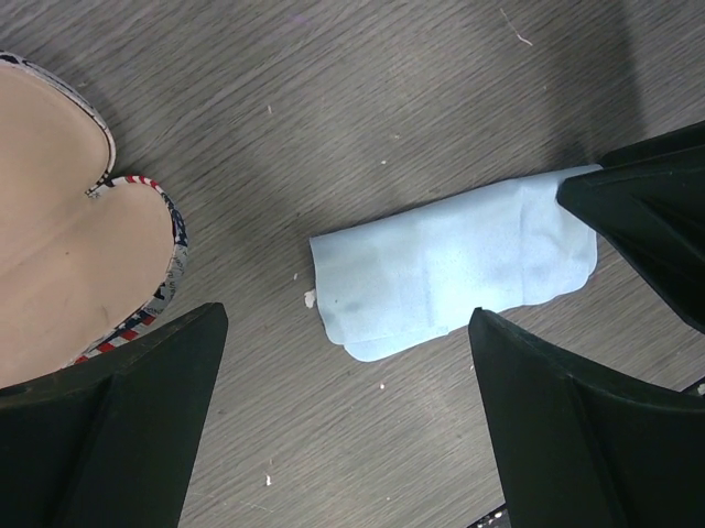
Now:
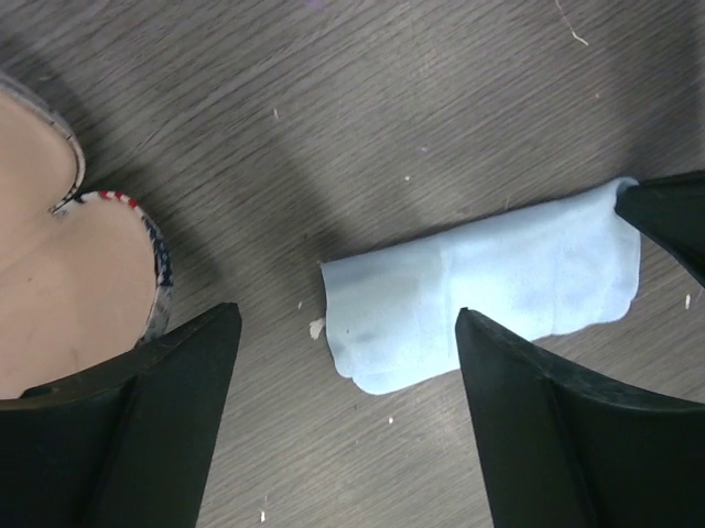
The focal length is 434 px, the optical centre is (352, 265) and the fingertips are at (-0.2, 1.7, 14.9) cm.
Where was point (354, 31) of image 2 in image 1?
[332, 39]
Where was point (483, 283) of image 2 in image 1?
[455, 256]
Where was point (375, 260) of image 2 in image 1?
[358, 235]
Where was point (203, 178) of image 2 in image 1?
[210, 165]
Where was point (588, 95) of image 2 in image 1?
[537, 87]
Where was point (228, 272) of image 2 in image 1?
[232, 247]
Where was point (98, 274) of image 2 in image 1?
[125, 244]
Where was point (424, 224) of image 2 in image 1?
[401, 203]
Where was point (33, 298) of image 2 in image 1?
[69, 269]
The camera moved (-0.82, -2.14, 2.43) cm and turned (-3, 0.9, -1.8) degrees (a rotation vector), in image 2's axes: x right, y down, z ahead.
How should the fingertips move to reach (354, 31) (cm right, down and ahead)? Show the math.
In image 1: (332, 39)
Lens distortion: small
Corrected for the turn = (332, 39) rotated by (3, -0.9, 1.8) degrees = (332, 8)
Shift in y = 8 - 31 = -23 px
Pixels from centre = 8 - 265 = -257 px
Depth = (focal length * move down - pixels from centre * move ahead) / shift = (434 * (-2.14) - (-257) * 2.43) / (-23) = (-928.76 - (-624.51)) / (-23) = -304.25 / (-23) = 13.2 cm
Right of the camera = (x - centre x) * depth / focal length = (354 - 352) * 13.2 / 434 = 0.1 cm
Down from the camera = (y - centre y) * depth / focal length = (31 - 265) * 13.2 / 434 = -7.1 cm
From the fingertips = (right, down, depth) - fingertips = (0.1, -7.1, 13.2) - (-0.2, 1.7, 14.9) = (0.3, -8.8, -1.7) cm
Between the fingers? no
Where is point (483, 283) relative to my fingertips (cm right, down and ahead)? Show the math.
In image 1: (455, 256)
Lens distortion: small
Corrected for the turn = (455, 256) rotated by (3, -0.9, 1.8) degrees = (449, 236)
Shift in y = 236 - 283 = -47 px
Pixels from centre = 236 - 265 = -29 px
Depth = (focal length * move down - pixels from centre * move ahead) / shift = (434 * (-2.14) - (-29) * 2.43) / (-47) = (-928.76 - (-70.47)) / (-47) = -858.29 / (-47) = 18.3 cm
Right of the camera = (x - centre x) * depth / focal length = (483 - 352) * 18.3 / 434 = 5.5 cm
Down from the camera = (y - centre y) * depth / focal length = (283 - 265) * 18.3 / 434 = 0.8 cm
From the fingertips = (right, down, depth) - fingertips = (5.5, 0.8, 18.3) - (-0.2, 1.7, 14.9) = (5.7, -0.9, 3.4) cm
Between the fingers? no
